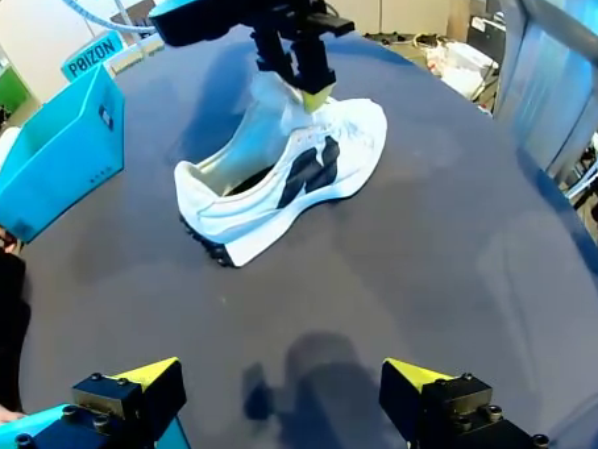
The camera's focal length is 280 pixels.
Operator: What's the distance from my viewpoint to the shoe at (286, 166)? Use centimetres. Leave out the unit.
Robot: 25.5
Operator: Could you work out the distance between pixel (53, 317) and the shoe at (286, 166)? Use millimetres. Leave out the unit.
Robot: 417
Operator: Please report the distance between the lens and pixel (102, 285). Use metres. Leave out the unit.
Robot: 0.309
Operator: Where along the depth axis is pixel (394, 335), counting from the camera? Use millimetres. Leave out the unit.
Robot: 245
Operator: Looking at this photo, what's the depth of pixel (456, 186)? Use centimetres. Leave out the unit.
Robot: 33.0
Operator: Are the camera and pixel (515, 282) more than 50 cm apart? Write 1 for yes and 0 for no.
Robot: 0
